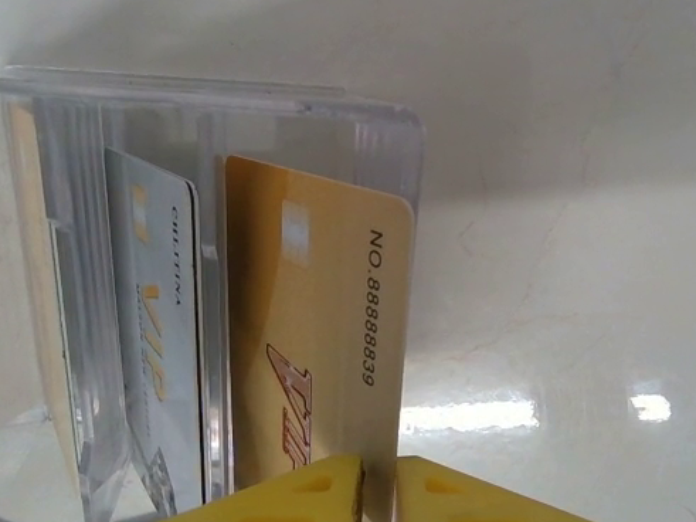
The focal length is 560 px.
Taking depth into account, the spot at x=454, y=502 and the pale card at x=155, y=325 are 7.5 cm apart.
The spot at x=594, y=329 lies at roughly 14.1 cm from the camera.
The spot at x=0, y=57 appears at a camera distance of 15.2 cm.
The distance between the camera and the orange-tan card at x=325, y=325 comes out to 9.5 cm.
